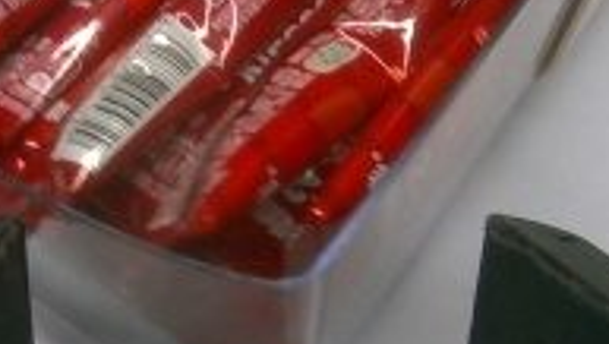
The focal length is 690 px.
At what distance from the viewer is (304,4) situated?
134 millimetres

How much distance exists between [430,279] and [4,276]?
10.5 centimetres

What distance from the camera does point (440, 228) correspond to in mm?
172

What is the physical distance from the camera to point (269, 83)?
4.62 inches

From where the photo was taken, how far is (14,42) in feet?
0.437

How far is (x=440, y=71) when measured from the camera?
0.376 ft

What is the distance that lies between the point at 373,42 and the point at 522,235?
0.143 ft

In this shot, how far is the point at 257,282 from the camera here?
0.295 ft

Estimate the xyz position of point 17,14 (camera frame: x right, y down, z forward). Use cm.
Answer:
(-5.8, -3.2, 13.3)

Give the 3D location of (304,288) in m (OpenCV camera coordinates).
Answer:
(0.000, 0.016, 0.093)

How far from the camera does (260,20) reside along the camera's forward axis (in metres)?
0.127

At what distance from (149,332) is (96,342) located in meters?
0.023

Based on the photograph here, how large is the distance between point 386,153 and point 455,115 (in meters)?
0.027

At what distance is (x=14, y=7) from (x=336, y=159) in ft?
0.248

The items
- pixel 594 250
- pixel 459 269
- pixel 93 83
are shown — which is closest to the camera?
pixel 594 250

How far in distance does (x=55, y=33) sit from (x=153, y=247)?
0.212 feet

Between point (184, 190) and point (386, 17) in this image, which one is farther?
point (386, 17)

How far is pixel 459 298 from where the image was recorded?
0.159m

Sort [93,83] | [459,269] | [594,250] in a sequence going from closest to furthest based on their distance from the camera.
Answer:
1. [594,250]
2. [93,83]
3. [459,269]

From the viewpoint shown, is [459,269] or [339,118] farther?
[459,269]

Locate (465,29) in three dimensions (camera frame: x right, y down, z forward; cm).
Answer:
(2.6, -2.3, 12.1)

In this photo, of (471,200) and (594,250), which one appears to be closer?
(594,250)

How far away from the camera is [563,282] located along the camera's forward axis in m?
0.084
